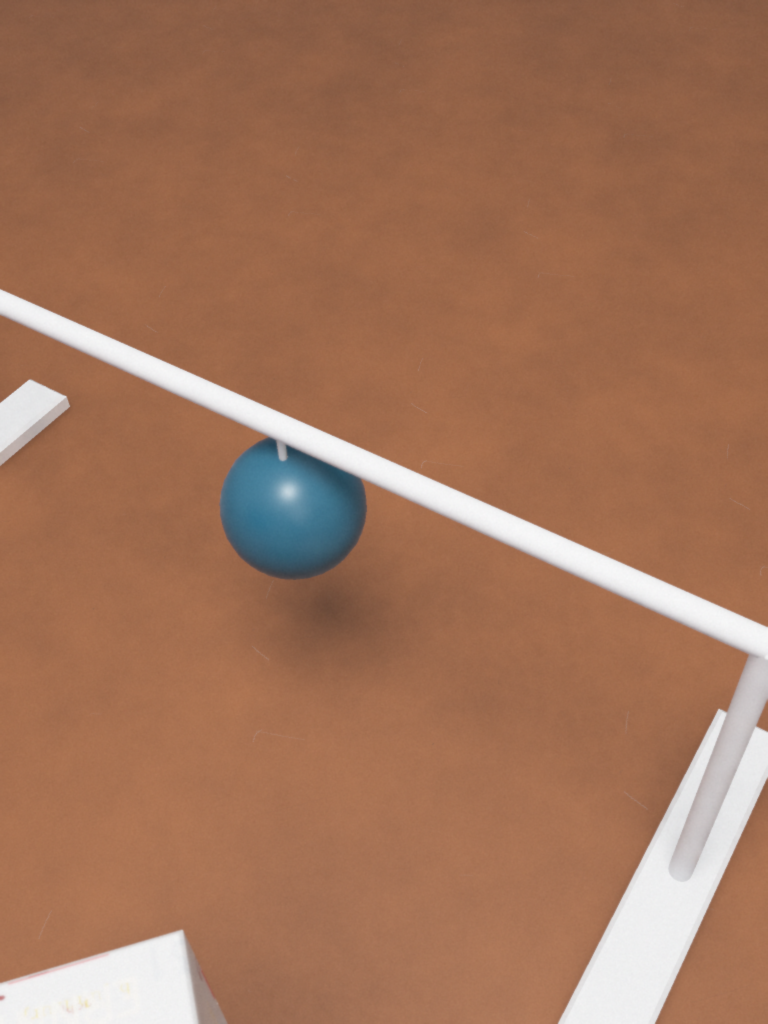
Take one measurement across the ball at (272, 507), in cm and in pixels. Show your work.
Actual size ≈ 5.4 cm
Opposite edges: (223, 485), (355, 545)
Apparent size = √((355 − 223)² + (545 − 485)²) = 145 px
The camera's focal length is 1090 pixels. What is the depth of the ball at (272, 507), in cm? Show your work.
Depth = focal length × actual size ÷ apparent size = 1090 × 5.4 ÷ 145 = 40.6 cm
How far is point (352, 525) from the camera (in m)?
0.408
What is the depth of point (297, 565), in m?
0.405
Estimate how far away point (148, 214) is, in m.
0.784
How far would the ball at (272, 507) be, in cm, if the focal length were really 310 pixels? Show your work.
Depth = focal length × actual size ÷ apparent size = 310 × 5.4 ÷ 145 = 11.5 cm
